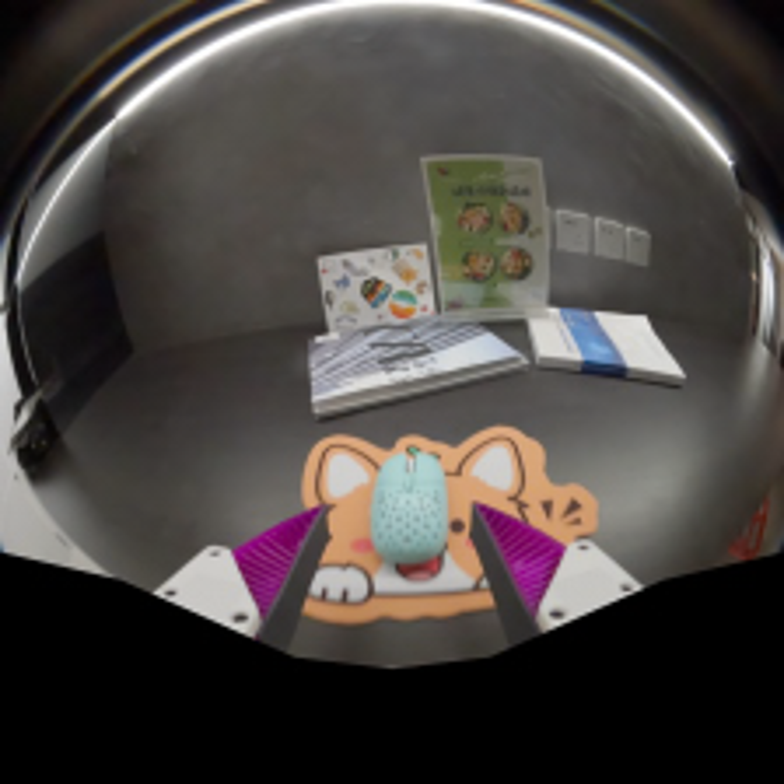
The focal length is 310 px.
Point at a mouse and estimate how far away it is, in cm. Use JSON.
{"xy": [411, 512], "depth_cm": 20.1}
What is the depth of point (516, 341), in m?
0.491
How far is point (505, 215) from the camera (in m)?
0.433
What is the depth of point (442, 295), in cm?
52.9
